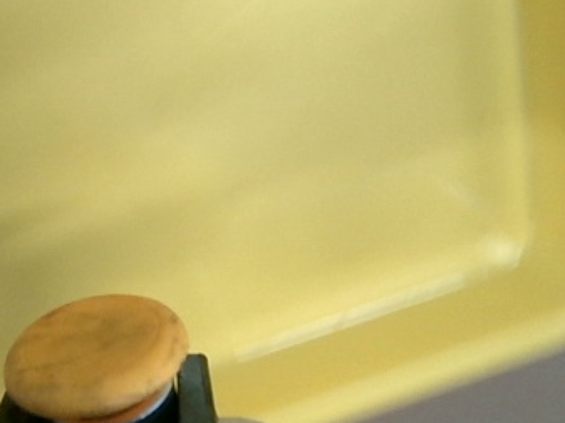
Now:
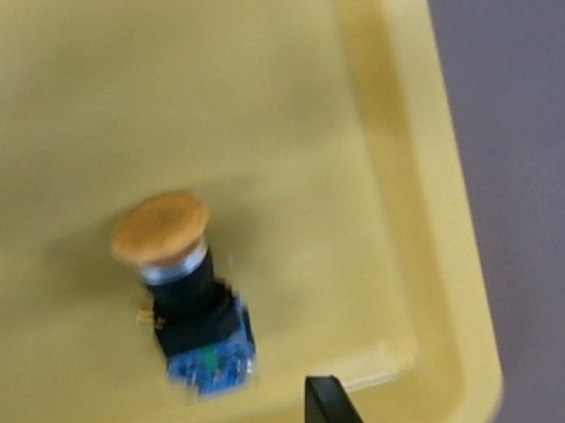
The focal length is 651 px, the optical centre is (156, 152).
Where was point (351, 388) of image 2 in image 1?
[460, 295]
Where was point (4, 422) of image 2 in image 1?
hidden
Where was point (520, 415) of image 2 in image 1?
out of view
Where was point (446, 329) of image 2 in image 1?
out of view
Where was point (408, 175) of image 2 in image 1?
out of view
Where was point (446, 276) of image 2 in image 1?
out of view
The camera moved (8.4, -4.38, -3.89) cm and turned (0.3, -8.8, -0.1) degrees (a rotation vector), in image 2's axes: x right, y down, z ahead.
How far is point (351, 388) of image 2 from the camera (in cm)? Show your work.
Same point in image 1: (460, 295)
Lens distortion: small
With the camera's turn undone = (460, 295) rotated by (-0.3, 8.8, 0.1) degrees = (593, 312)
Parallax in x = 593 − 351 = 242 px
Pixels from centre = 593 − 156 = 437 px
Depth = (focal length × move right − pixels from centre × move ahead) / parallax = (651 × 8.4 − 437 × (-3.89)) / 242 = (5468.4 − (-1699.93)) / 242 = 7168.33 / 242 = 29.6 cm
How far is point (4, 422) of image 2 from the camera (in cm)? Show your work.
Same point in image 1: hidden, so can't triangulate
Depth ≈ 30.7 cm
